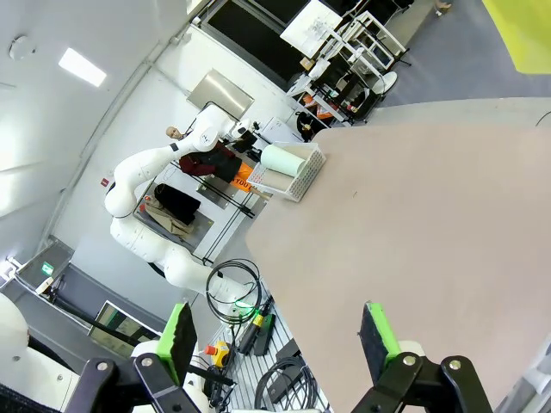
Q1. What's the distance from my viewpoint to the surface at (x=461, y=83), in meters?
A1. 2.0 m

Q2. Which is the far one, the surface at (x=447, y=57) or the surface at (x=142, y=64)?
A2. the surface at (x=142, y=64)

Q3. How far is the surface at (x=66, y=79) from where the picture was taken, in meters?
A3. 2.2 m

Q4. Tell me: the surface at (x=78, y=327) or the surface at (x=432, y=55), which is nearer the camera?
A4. the surface at (x=432, y=55)

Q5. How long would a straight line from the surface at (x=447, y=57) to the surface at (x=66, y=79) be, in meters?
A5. 3.5 m

